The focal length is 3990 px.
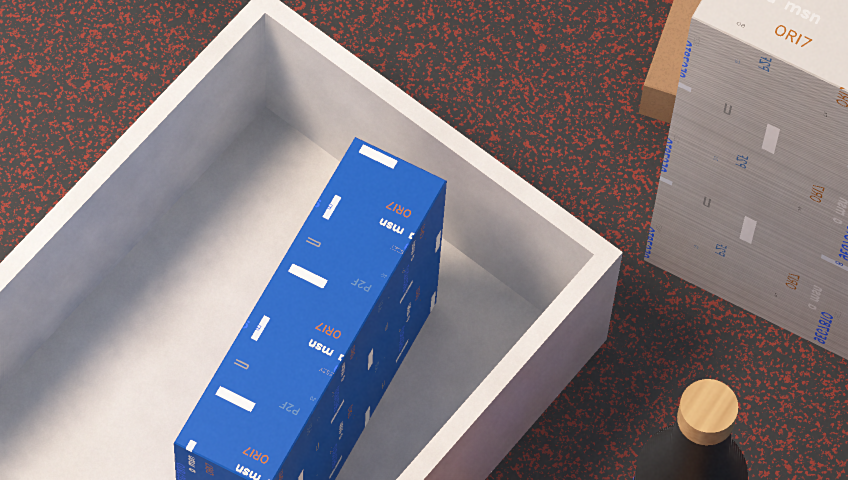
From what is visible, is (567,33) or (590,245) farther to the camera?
(567,33)

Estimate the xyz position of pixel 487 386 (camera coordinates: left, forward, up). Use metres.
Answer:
(-0.035, 2.178, -0.080)

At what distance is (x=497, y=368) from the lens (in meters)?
2.182

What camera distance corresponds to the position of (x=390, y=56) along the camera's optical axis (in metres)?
2.398

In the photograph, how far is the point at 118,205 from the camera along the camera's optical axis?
89.25 inches

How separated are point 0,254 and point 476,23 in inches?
12.64

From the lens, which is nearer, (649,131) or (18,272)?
(18,272)

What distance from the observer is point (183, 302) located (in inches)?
91.38

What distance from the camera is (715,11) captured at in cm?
207.6

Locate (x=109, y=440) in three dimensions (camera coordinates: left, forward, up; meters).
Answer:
(0.180, 2.283, -0.115)

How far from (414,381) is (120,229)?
19.1 cm

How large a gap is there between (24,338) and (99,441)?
0.239ft

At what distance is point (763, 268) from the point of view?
2.277 meters

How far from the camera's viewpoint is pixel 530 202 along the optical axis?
87.64 inches

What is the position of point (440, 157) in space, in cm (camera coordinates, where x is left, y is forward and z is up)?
(-0.9, 225.7, 4.7)

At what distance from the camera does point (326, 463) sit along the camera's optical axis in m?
2.227

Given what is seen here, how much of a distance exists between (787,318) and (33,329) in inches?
17.14

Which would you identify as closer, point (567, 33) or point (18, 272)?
point (18, 272)

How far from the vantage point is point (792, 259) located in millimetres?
2249

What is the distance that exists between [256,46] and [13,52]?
0.581 feet

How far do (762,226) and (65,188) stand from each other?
1.374 ft
